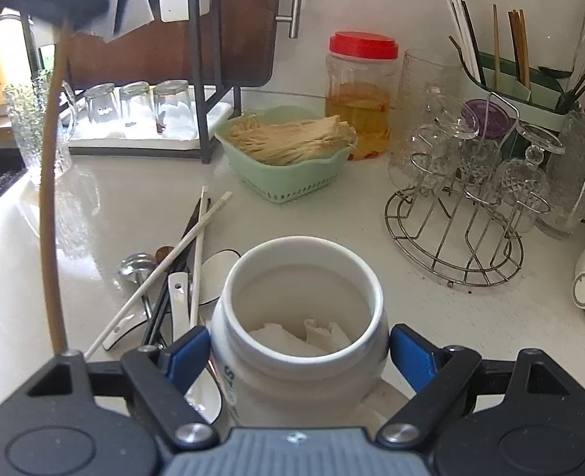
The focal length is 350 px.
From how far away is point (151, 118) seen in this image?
0.493m

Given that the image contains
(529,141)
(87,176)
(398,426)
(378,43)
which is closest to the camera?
(398,426)

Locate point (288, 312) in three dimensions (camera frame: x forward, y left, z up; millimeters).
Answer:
(160, 2, -35)

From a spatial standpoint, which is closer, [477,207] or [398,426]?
[398,426]

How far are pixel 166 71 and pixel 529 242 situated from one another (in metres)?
0.556

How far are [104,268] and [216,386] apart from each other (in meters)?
0.178

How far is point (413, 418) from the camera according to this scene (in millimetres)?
59

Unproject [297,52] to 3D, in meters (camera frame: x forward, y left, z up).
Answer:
(0.492, -0.007, 0.287)

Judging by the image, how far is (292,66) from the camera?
509 mm

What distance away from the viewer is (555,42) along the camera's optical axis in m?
0.363

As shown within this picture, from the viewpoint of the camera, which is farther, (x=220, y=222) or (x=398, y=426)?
(x=220, y=222)

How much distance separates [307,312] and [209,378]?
0.372 ft

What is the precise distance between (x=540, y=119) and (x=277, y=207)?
36.1cm

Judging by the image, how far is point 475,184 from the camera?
1.191ft

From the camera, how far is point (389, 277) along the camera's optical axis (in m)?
0.320

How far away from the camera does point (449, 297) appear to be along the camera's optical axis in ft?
0.991

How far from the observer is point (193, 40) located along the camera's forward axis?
346mm

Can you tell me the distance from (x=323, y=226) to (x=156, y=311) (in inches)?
7.53

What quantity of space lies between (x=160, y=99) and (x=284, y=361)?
46.5 centimetres

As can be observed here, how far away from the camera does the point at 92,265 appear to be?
1.035ft

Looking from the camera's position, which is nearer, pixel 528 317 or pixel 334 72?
pixel 528 317

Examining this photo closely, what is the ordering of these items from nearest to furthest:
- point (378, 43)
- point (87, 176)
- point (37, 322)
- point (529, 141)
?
point (37, 322) < point (529, 141) < point (378, 43) < point (87, 176)

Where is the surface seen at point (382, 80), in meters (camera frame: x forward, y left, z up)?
(0.416, -0.117, 0.205)
